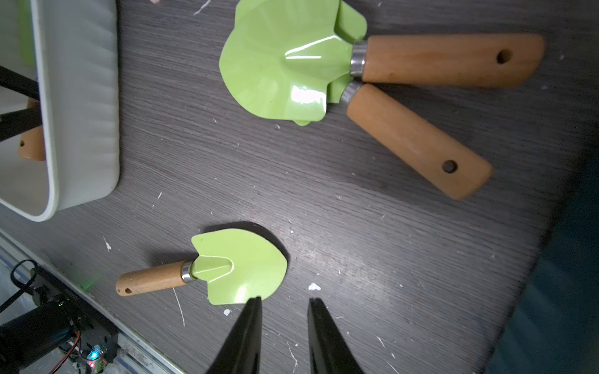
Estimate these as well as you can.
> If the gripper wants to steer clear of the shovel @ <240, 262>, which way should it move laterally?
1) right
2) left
1)
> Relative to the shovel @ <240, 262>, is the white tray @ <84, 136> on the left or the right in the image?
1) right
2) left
2)
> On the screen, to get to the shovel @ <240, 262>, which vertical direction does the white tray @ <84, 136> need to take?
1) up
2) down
2)
